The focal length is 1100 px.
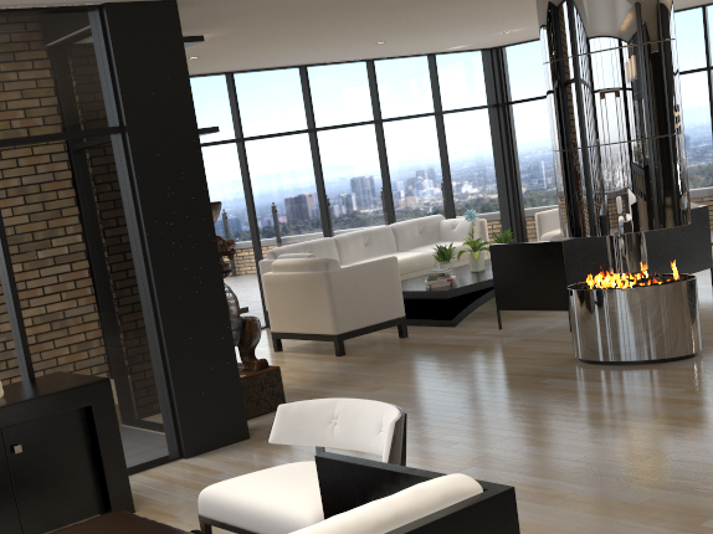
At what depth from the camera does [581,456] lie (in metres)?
5.59

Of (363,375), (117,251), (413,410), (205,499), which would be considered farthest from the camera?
(363,375)

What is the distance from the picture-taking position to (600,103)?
24.2 ft

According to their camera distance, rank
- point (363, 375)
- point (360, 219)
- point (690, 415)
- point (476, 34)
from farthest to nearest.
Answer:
point (360, 219), point (476, 34), point (363, 375), point (690, 415)

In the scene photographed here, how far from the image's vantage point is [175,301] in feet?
21.8

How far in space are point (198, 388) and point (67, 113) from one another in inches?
71.1

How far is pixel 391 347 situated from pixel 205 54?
120 inches

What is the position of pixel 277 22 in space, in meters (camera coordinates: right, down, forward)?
(-0.60, -1.84, 8.53)

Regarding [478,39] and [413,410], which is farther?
[478,39]

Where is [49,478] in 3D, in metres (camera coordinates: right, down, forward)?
(-1.57, 1.08, 5.46)

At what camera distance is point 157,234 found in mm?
6577

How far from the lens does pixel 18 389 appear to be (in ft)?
18.6

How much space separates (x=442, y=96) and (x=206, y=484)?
8614 millimetres

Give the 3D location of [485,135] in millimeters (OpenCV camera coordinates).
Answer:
(1613, -1634, 14222)

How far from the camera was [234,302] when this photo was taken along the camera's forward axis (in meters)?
7.61

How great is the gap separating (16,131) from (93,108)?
50 centimetres

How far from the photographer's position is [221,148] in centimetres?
1170

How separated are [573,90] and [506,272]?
7.83 feet

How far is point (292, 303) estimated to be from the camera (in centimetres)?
988

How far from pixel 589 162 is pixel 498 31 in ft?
16.7

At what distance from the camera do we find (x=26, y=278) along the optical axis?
20.2ft

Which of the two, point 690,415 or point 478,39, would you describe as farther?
point 478,39
